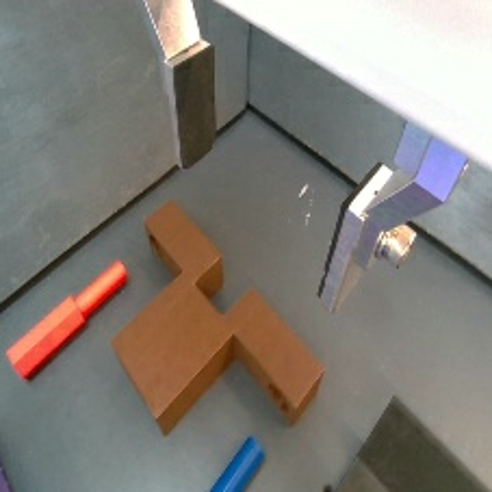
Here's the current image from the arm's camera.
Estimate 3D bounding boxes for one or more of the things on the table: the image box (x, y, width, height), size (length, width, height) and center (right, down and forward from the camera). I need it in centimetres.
- brown block: [113, 204, 210, 229]; [17.5, 10.0, 3.1]; [-4.0, 6.0, 25.8] cm
- red peg: [7, 260, 121, 119]; [9.9, 1.9, 2.0]; [-14.2, 5.2, 27.4] cm

